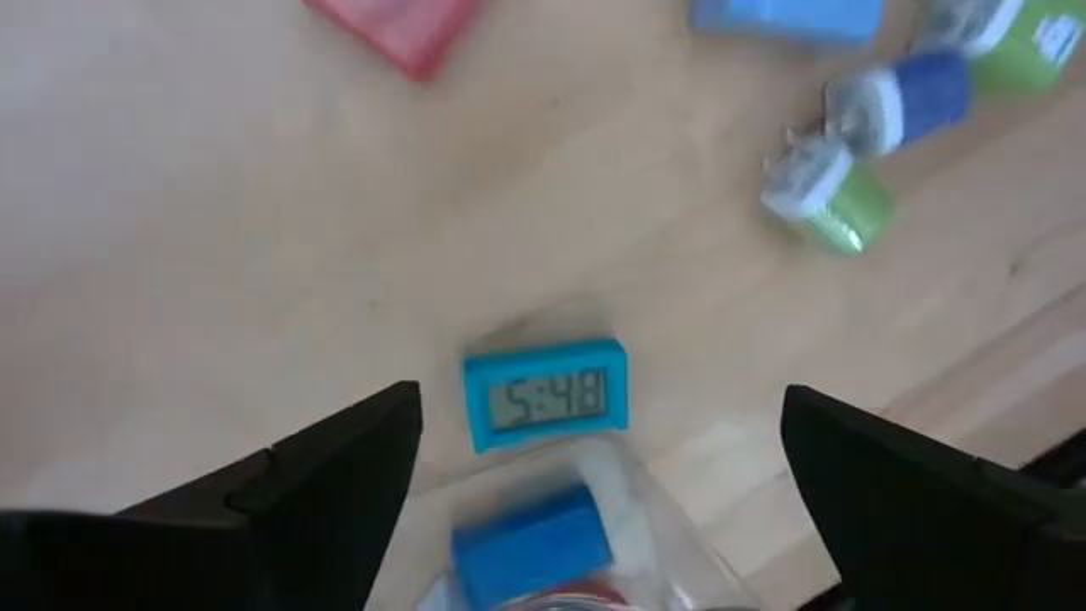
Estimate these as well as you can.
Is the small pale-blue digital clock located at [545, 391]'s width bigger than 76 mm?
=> No.
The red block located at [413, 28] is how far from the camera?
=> 16 cm.
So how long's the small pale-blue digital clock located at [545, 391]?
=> 6 cm.
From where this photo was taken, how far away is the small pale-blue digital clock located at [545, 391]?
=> 21 cm.
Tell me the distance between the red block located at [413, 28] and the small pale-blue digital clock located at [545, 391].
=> 13 cm.
